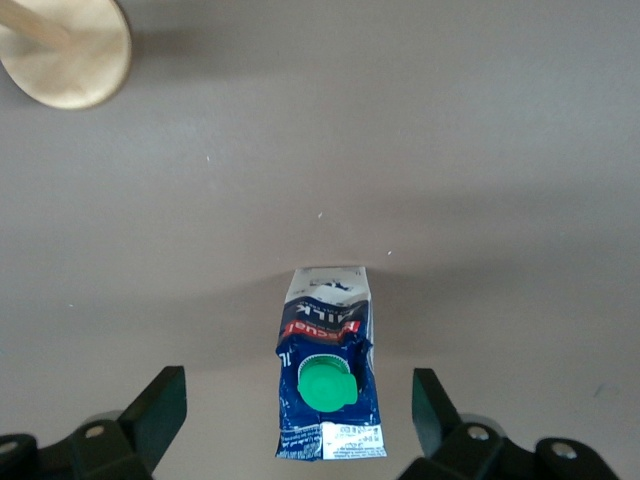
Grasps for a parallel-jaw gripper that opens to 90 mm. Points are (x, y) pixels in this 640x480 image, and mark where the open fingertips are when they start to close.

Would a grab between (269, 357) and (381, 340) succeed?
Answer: Yes

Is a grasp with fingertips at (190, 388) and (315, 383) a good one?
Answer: No

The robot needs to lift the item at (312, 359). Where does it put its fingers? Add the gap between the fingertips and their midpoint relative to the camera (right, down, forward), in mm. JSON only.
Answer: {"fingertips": [[266, 380], [392, 384]], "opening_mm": 83, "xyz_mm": [4, 91, 254]}

